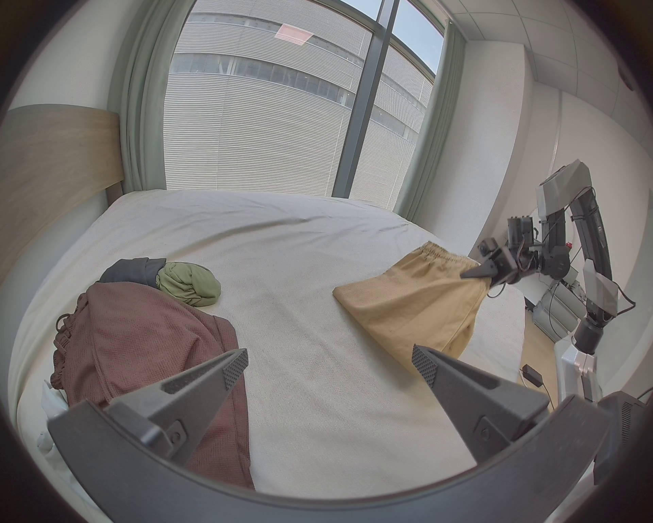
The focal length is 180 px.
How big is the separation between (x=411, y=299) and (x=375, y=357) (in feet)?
0.386

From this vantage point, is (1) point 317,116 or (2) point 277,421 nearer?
(2) point 277,421

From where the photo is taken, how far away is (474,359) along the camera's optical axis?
29.2 centimetres

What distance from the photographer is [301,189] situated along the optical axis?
4.492ft

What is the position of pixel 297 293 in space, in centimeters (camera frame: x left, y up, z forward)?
(6.1, -6.7, 36.7)

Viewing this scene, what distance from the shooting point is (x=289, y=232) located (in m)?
0.607

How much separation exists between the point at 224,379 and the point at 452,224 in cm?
221.6

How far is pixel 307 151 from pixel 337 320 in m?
1.326

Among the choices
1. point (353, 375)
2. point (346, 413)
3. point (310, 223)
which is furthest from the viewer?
point (310, 223)

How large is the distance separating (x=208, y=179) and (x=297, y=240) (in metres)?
0.909

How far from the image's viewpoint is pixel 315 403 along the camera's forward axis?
19.6cm

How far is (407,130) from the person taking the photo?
4.652 ft

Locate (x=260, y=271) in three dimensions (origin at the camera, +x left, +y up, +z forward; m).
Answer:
(0.156, -0.022, 0.396)

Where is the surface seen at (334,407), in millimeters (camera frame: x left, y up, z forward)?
(-10, -196, 195)

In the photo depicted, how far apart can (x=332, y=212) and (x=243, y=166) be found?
710 mm

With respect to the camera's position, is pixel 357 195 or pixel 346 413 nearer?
pixel 346 413

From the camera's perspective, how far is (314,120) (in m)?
1.103

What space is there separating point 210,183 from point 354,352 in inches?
49.91

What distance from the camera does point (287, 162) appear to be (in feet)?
3.919

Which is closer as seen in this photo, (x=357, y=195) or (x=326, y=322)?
(x=326, y=322)

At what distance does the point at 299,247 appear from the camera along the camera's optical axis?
1.740 feet

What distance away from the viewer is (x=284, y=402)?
0.620 feet

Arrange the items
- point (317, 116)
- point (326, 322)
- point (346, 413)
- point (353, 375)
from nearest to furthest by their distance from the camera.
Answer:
point (346, 413) → point (353, 375) → point (326, 322) → point (317, 116)
